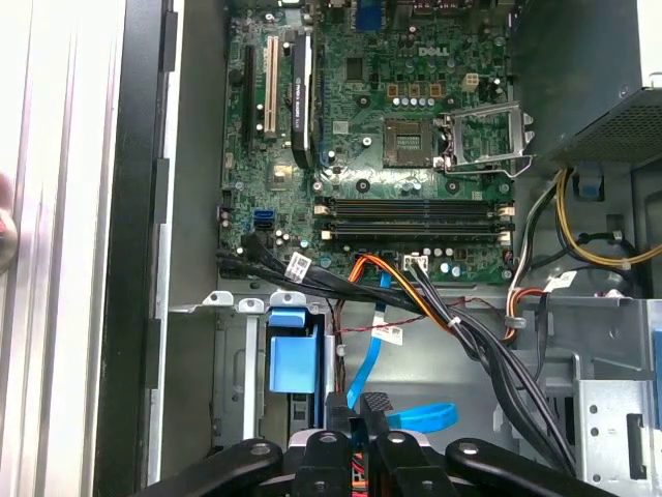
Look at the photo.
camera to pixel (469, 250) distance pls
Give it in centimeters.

Roughly 33.6 cm

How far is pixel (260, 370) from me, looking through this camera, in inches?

Roughly 8.0 in

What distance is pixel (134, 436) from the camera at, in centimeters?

Roughly 17.9 cm

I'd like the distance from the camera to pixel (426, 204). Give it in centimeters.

Roughly 33.5 cm

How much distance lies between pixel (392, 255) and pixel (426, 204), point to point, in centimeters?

Roughly 5.2 cm

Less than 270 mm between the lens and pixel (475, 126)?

No

